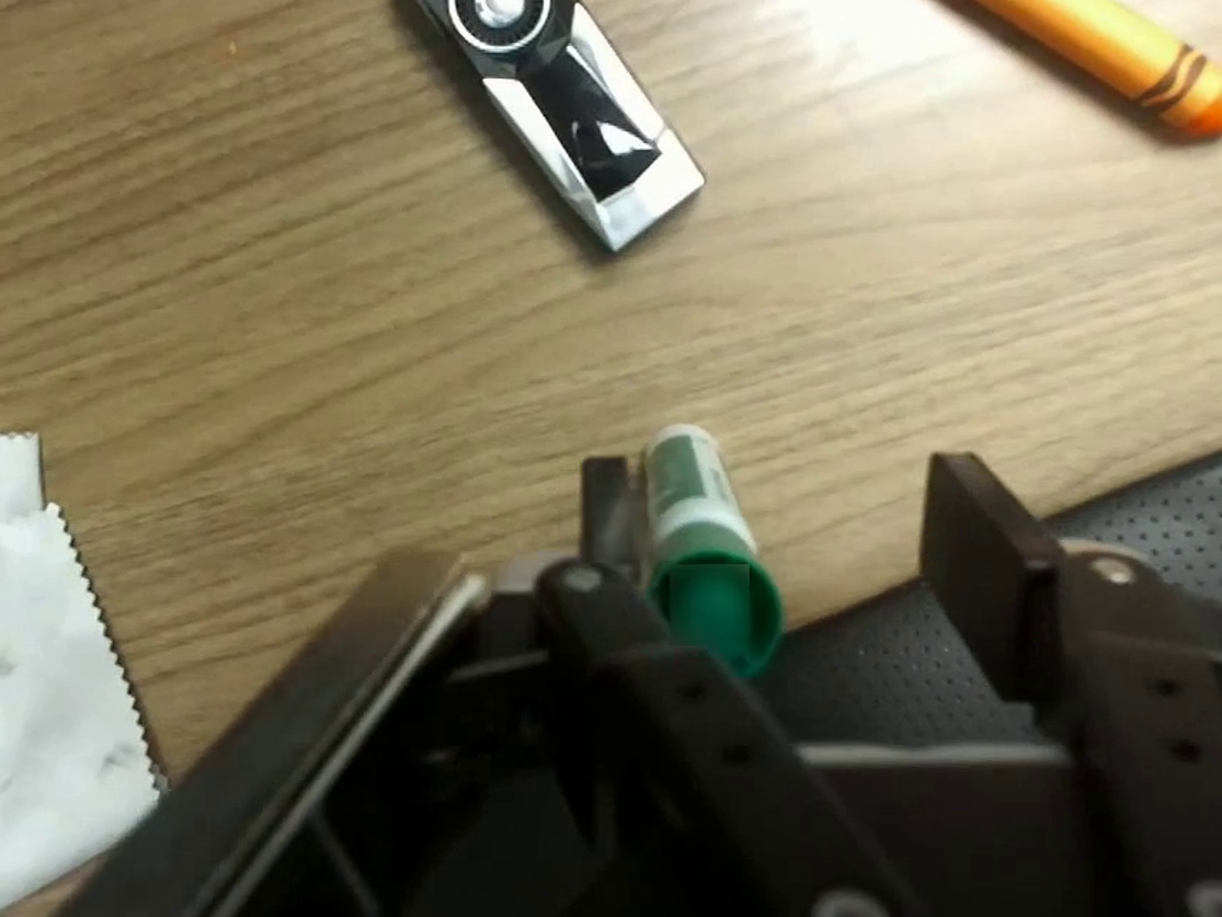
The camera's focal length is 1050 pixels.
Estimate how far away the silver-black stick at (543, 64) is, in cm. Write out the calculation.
Real size ≈ 2.9 cm
Endpoints: (491, 104), (597, 24)
Size in the image = sqrt((597 - 491)^2 + (104 - 24)^2) = 133 px
Distance = focal length * real size / size in the image = 1050 * 2.9 / 133 = 22.9 cm
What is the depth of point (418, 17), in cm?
24.5
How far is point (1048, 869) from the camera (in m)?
0.08
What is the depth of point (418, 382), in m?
0.26
